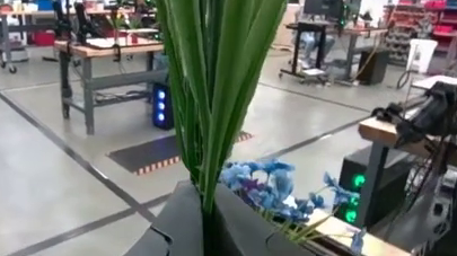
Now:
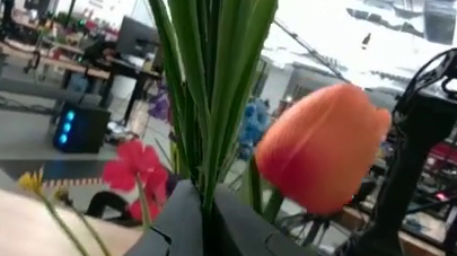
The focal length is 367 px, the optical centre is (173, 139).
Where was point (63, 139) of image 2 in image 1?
[161, 117]
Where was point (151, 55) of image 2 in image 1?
hidden
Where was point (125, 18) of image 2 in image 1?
out of view
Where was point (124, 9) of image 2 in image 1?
out of view
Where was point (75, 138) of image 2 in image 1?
[170, 114]
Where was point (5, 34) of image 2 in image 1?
[84, 36]
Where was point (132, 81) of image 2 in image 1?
hidden
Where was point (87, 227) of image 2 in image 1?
out of view
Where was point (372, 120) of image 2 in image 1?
moved
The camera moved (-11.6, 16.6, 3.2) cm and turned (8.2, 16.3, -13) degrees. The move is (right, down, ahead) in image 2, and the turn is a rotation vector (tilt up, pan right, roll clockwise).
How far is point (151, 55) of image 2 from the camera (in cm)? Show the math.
In image 1: hidden, so can't triangulate
Estimated depth ≈ 471.3 cm
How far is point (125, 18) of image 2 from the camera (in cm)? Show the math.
In image 1: out of view, so can't triangulate
Estimated depth ≈ 435.3 cm
